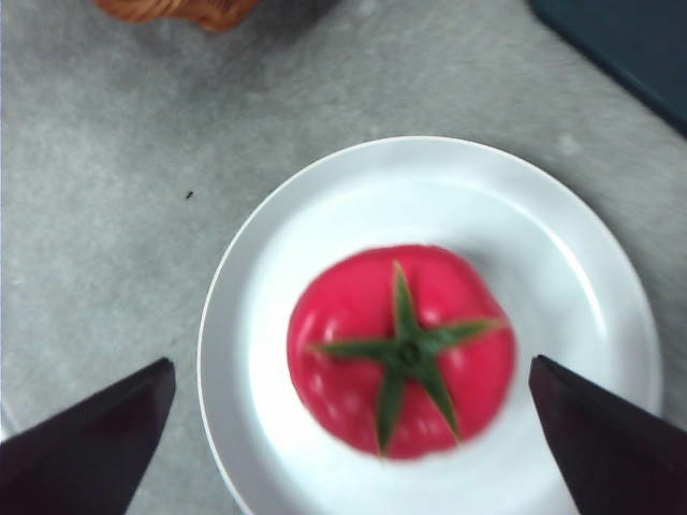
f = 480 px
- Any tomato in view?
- Yep
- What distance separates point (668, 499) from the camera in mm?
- 76 millimeters
